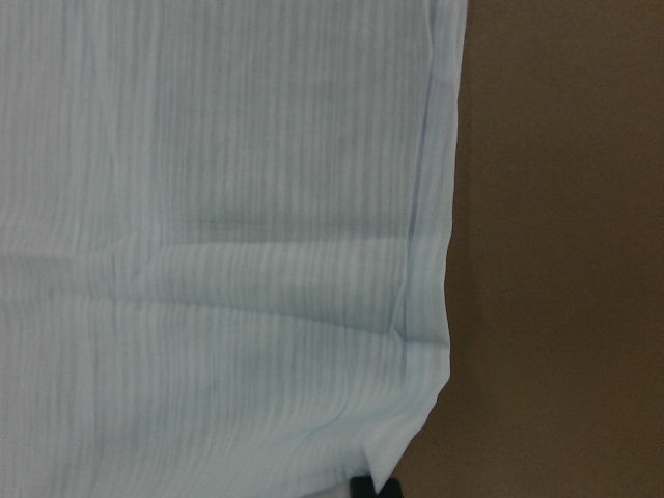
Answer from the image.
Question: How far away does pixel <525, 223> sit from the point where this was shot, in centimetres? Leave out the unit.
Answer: 19.4

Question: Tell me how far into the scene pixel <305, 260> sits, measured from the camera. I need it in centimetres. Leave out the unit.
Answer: 20.6

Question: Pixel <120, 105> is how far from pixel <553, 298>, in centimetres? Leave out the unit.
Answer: 20.3

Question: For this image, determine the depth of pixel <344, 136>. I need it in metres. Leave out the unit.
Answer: 0.201

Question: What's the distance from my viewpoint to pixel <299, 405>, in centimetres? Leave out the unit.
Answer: 20.7

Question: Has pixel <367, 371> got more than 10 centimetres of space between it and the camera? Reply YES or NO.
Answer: YES.

